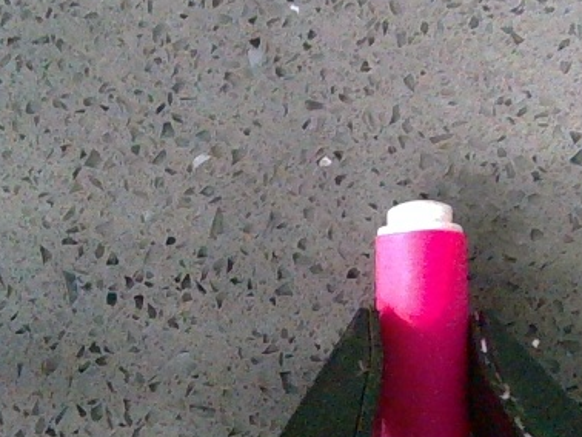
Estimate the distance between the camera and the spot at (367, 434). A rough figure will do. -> Around 0.07 m.
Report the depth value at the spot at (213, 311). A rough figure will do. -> Around 0.12 m.
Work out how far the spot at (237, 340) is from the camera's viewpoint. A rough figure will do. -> Around 0.11 m.
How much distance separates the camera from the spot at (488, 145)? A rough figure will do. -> Around 0.11 m.
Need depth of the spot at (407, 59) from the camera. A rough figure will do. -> Around 0.12 m.
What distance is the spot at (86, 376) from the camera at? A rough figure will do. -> Around 0.12 m.
